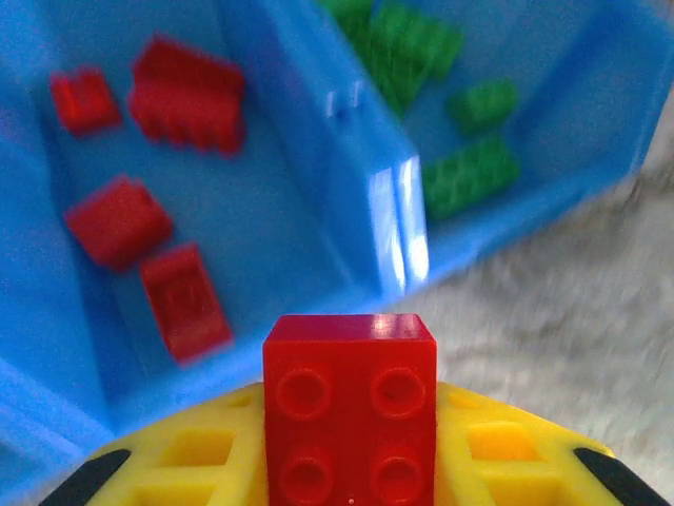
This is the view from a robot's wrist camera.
the surface at (493,73) depth value (millimetres) = 268
the surface at (315,365) z-depth (millimetres) = 66
true distance the surface at (405,423) to the surface at (493,180) (millimetres) = 218
the surface at (405,423) distance from lens (millimetres) = 69
the surface at (324,419) distance from viewpoint (millimetres) = 67
